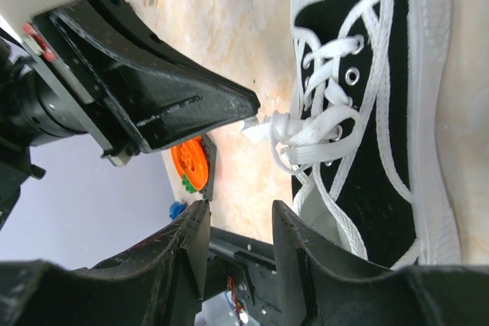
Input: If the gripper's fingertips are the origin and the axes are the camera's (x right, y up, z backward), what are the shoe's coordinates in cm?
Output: (5.8, 3.5, 0.2)
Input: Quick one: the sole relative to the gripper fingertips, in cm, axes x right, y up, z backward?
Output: (9.4, 7.8, 0.6)
